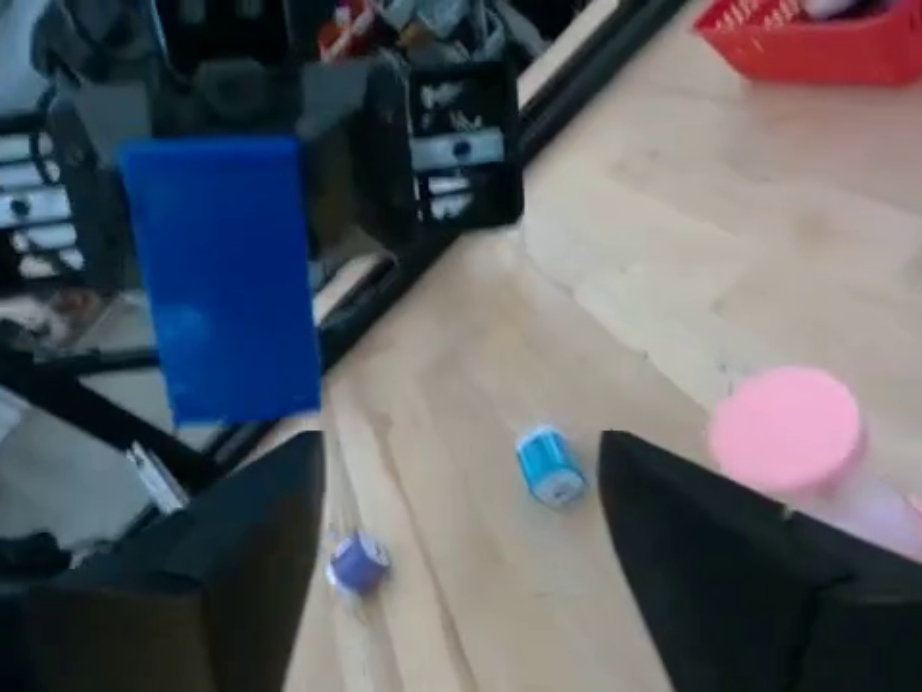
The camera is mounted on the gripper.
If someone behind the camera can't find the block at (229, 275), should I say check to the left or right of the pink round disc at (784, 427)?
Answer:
Left.
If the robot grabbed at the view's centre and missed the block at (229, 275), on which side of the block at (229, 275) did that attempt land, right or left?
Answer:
Right.
